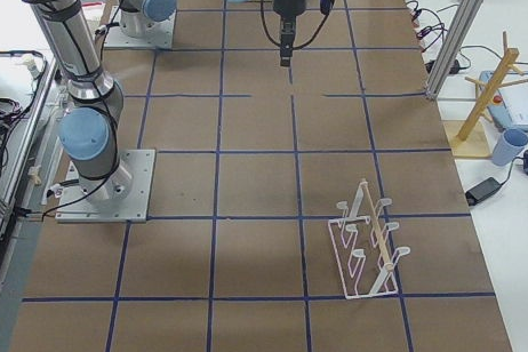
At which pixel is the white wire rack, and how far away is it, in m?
(367, 261), 1.110 m
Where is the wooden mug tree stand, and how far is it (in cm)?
(464, 138), 139.5 cm
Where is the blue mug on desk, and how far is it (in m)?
(511, 143), 1.297 m
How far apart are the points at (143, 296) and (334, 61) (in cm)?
105.8
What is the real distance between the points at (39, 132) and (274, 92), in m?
1.507
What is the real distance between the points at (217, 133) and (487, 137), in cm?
89.8
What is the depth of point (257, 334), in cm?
101.6
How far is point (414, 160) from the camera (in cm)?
127.3
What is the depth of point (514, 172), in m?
1.347
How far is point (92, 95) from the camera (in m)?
1.062
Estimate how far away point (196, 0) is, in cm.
169.2
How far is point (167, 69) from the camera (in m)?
1.495
